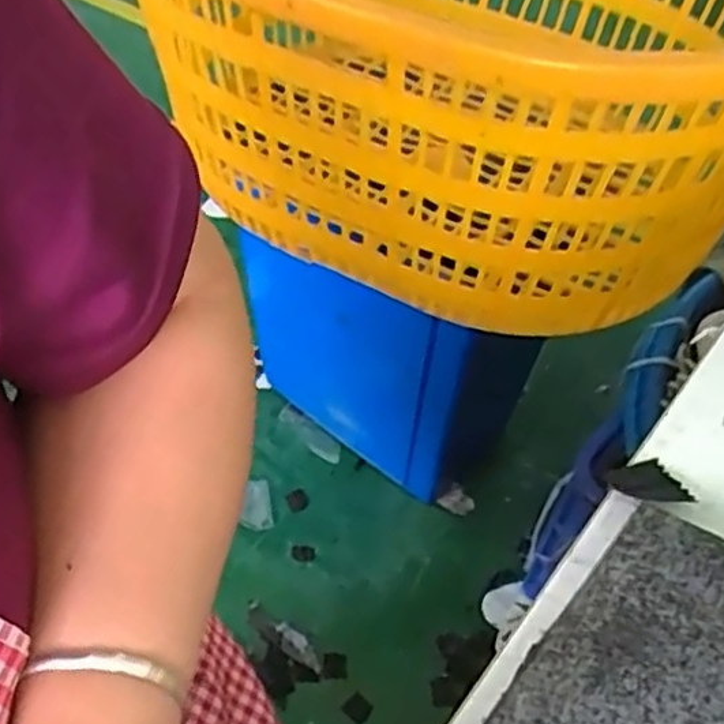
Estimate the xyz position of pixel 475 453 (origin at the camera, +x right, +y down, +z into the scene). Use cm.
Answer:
(16.1, 13.7, 122.5)

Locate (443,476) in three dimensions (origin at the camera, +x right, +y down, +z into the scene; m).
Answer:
(0.116, 0.170, 1.215)

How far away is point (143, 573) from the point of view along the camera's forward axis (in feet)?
0.801

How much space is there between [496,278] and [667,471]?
0.351 metres

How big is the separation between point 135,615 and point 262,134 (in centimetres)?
50.6

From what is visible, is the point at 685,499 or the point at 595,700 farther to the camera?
the point at 685,499

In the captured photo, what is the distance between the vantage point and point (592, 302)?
684mm

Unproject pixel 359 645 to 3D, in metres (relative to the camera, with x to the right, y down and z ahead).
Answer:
(-0.005, 0.369, 1.055)

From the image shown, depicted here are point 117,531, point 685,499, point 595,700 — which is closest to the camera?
point 117,531

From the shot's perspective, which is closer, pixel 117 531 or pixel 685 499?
pixel 117 531

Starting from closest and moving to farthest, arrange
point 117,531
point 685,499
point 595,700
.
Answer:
point 117,531, point 595,700, point 685,499

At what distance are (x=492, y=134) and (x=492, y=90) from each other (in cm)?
4.6

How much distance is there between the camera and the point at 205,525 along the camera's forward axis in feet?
0.880

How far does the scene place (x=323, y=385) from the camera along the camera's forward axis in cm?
110.4

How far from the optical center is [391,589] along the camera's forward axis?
109.6 centimetres

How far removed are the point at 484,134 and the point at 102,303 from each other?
376mm

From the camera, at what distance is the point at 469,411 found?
1.155 metres

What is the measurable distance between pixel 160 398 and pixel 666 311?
0.752 meters

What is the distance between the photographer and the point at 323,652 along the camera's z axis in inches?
41.46

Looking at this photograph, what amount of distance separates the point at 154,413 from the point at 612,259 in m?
0.454

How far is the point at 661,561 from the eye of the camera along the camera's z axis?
305mm

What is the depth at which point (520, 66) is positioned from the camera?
0.477m
